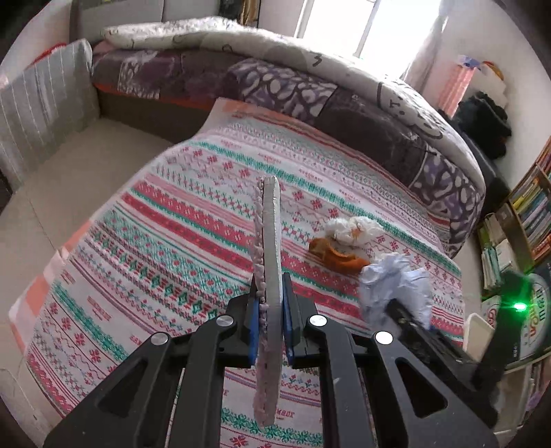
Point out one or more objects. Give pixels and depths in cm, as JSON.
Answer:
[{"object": "orange peel", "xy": [339, 257], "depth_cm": 24.4}, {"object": "purple patterned quilt", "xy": [310, 90], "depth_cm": 41.5}]

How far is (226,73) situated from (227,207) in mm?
416

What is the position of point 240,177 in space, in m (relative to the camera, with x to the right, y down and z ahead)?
(-0.045, -0.074, 0.301)

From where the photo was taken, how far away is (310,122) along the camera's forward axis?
0.436 m

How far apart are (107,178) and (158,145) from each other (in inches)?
9.63

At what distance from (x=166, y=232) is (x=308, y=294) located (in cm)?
18.2

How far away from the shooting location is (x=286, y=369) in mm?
179

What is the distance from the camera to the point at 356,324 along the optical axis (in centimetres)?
22.0

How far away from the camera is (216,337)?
0.067 m

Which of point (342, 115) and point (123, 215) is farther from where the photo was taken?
point (342, 115)

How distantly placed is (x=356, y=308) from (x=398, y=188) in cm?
29.9

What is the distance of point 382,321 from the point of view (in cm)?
17.2

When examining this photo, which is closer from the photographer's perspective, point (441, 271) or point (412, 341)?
point (412, 341)

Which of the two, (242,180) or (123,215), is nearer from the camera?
(123,215)

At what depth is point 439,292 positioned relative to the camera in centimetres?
26.8

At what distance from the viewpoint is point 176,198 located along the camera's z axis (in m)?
0.263

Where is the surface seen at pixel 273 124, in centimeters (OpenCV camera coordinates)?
(0.5, -21.9, 41.3)

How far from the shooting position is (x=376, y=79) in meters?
0.411
